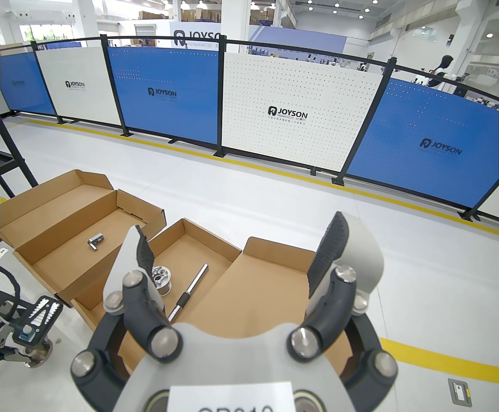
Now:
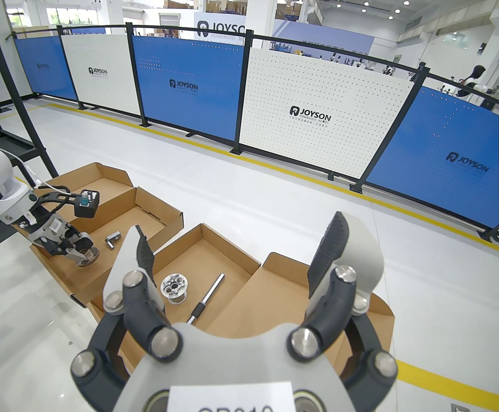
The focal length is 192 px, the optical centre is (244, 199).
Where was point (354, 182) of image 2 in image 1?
[335, 175]
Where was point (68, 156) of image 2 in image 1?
[48, 167]
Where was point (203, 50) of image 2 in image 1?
[180, 57]
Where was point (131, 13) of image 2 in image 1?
[106, 25]
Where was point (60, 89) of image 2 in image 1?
[38, 105]
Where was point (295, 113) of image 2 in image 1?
[273, 113]
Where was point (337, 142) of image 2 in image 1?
[316, 138]
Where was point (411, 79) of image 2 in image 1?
[383, 73]
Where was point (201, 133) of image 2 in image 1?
[183, 138]
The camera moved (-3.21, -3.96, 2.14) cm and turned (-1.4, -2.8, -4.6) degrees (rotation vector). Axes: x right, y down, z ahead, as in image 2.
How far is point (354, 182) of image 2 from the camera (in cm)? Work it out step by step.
In image 1: (335, 175)
Lens distortion: small
Without the rotation = (335, 175) rotated by (1.4, 2.8, 4.6) degrees = (349, 178)
Parallax in x = 349 - 354 = -5 px, too small to triangulate
Depth ≈ 168.6 cm
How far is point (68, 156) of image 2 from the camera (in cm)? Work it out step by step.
In image 1: (48, 167)
Lens distortion: too large to triangulate
Depth ≈ 149.5 cm
